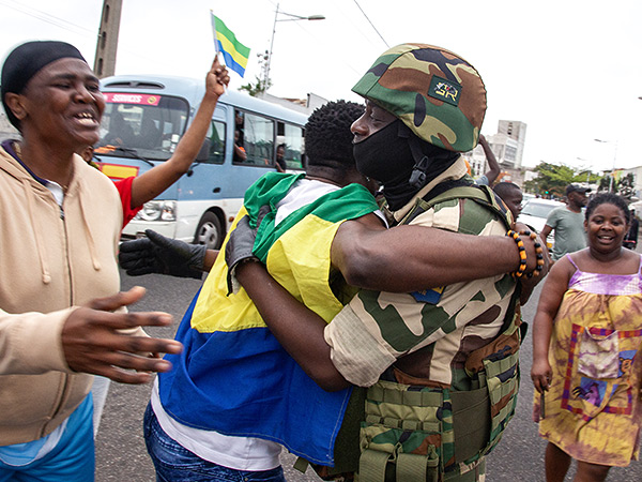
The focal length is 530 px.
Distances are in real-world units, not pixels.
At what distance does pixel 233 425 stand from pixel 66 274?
635mm

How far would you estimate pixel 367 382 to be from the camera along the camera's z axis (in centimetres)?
127

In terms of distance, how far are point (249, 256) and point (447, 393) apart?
61cm

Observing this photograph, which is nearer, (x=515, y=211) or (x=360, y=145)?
(x=360, y=145)

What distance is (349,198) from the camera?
1345 mm

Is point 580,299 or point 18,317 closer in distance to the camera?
point 18,317

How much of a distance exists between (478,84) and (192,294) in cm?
561

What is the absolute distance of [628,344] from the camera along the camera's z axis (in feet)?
9.02

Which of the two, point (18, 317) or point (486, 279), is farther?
point (486, 279)

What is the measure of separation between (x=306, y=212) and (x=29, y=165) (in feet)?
2.85

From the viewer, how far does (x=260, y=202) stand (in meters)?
1.56

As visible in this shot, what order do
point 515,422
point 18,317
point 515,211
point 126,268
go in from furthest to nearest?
point 515,211
point 515,422
point 126,268
point 18,317

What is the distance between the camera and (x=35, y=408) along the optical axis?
143cm

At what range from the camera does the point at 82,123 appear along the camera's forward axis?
1.59 m

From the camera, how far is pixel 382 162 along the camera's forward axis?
4.73 ft

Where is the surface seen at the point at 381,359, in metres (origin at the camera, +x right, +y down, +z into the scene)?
(0.14, 0.27, 1.23)

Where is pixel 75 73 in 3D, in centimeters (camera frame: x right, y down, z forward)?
(-74, -50, 158)

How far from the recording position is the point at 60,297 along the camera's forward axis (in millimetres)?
1464

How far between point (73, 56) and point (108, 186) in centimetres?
44

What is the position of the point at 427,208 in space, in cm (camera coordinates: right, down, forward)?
(27, -8, 134)

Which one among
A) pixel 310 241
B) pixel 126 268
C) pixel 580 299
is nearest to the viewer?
pixel 310 241

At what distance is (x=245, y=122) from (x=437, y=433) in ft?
26.8

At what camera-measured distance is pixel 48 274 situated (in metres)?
1.42
